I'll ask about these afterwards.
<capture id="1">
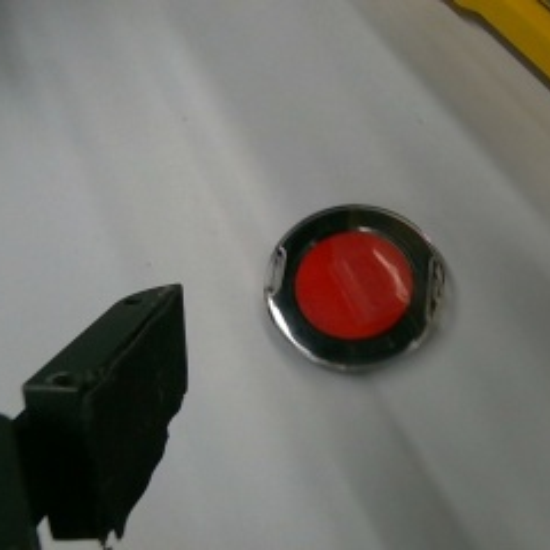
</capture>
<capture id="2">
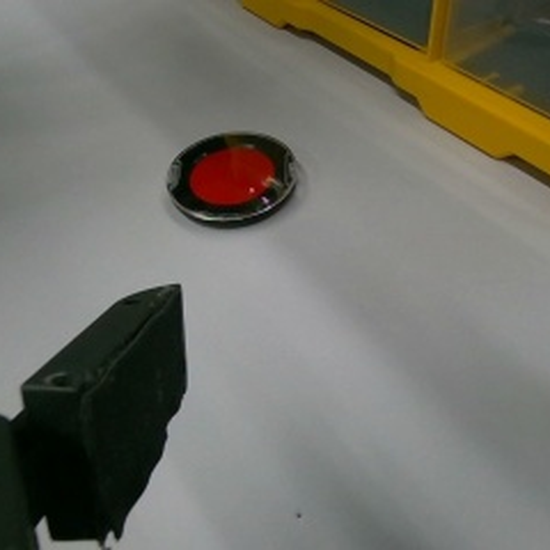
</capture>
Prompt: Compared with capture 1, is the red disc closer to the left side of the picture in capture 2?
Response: yes

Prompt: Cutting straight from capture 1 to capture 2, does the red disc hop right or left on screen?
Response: left

